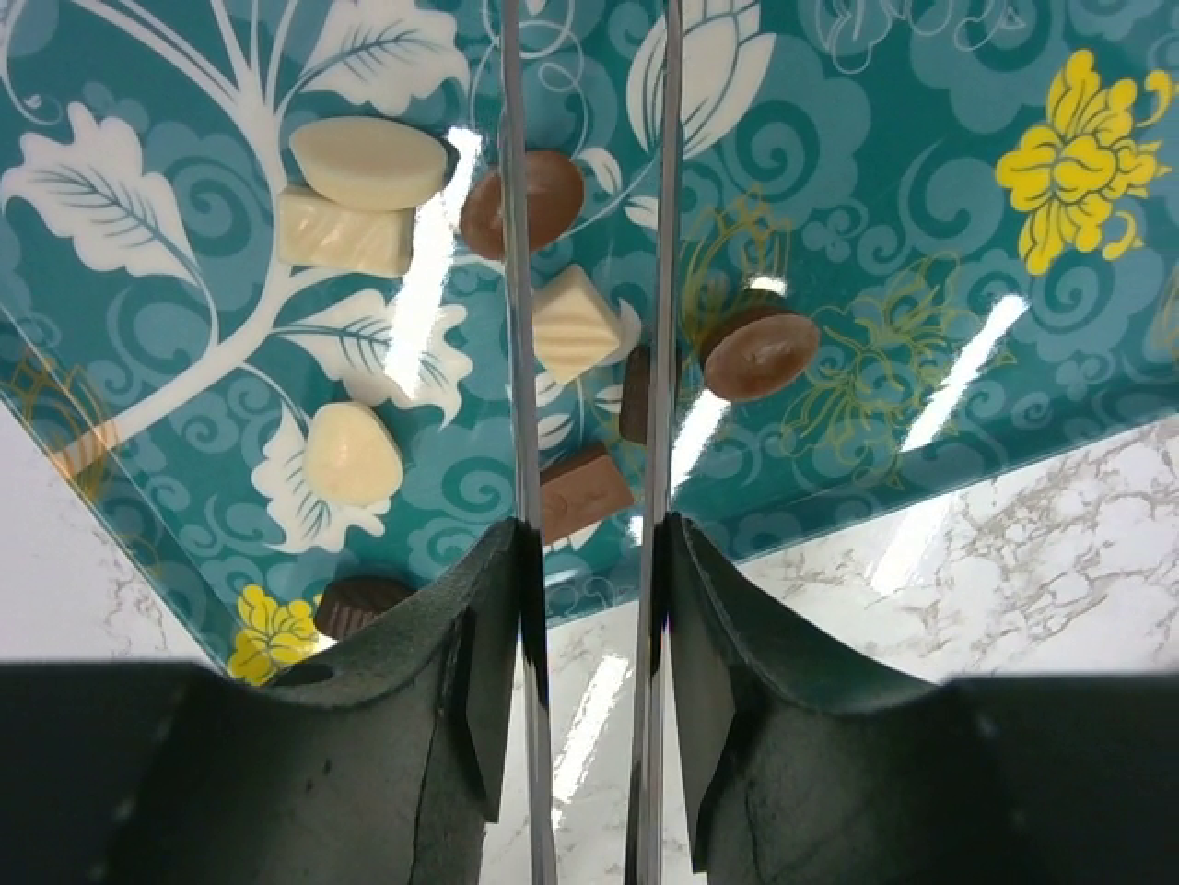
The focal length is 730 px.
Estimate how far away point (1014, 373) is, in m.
0.244
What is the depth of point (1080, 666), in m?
0.309
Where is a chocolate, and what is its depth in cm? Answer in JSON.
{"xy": [583, 489], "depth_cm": 23.6}
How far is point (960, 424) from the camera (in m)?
0.251
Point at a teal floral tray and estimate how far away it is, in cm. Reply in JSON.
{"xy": [951, 179], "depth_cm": 21.5}
